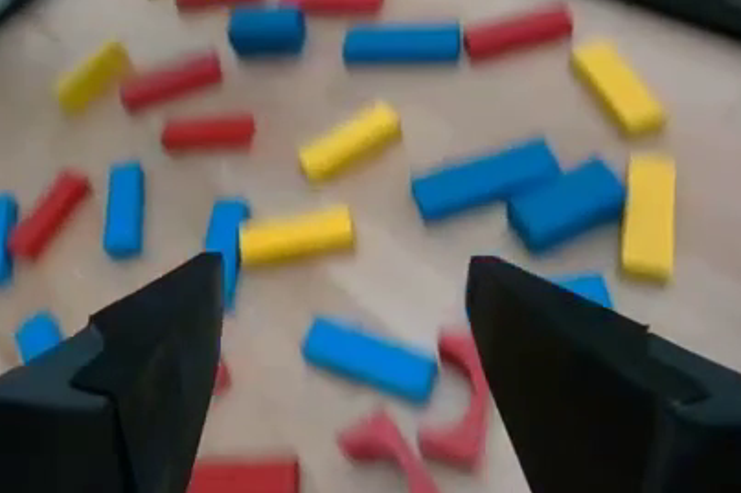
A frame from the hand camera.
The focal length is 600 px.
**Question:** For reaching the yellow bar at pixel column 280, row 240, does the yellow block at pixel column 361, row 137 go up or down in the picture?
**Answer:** down

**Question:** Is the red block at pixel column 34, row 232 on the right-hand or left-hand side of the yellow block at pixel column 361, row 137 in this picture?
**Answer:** left

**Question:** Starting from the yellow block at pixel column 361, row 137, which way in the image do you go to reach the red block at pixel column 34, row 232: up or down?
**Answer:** down

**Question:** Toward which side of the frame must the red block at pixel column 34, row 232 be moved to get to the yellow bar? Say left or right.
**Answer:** right

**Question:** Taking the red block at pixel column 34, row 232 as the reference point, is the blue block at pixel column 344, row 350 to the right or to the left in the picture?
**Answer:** right

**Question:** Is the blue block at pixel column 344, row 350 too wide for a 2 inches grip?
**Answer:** no

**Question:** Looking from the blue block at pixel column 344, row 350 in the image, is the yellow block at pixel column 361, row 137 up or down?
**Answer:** up

